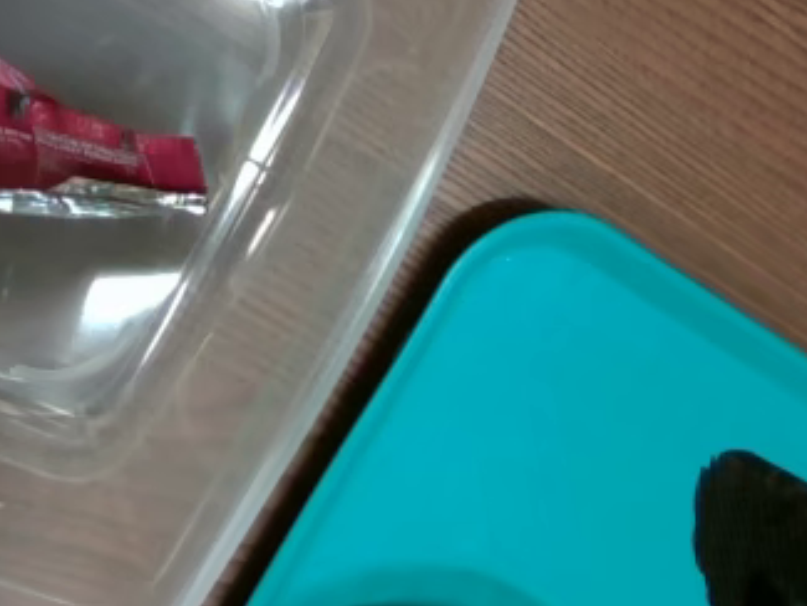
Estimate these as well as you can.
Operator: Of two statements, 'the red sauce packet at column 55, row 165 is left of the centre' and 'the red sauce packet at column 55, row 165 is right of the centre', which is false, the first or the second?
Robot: the second
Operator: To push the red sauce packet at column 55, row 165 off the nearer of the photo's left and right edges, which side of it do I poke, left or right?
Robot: right
